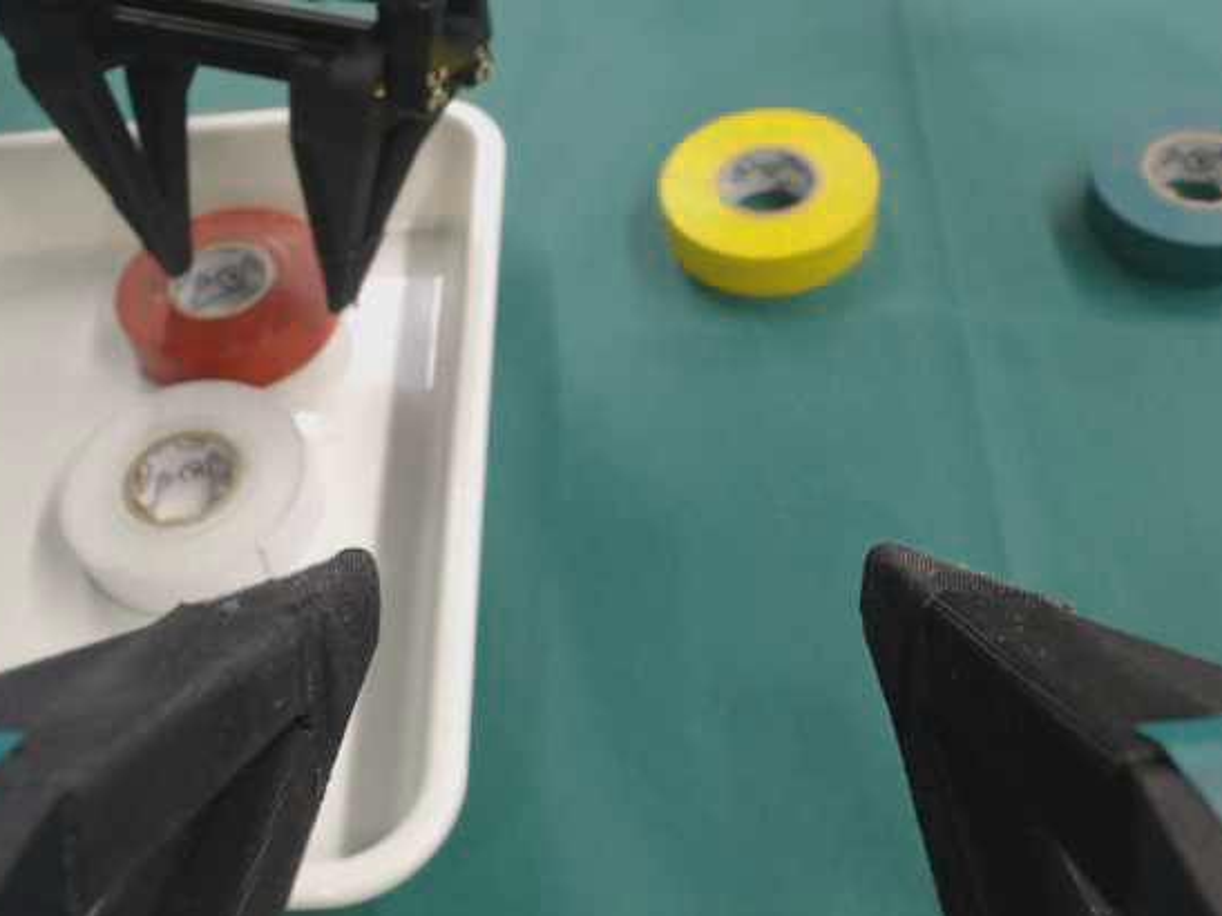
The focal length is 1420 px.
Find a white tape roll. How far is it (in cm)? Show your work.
Location: (193, 501)
Endpoints: (65, 536), (310, 452)
Size in the image = √((310 − 65)² + (536 − 452)²) = 259 px
Physical size ≈ 7.9 cm
Distance from the camera = focal length × physical size ÷ size in the image = 1420 × 7.9 ÷ 259 = 43.3 cm
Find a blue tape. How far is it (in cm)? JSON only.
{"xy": [1200, 199], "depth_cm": 49.4}
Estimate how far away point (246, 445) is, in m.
0.446
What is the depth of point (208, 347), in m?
0.477
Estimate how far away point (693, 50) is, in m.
0.576
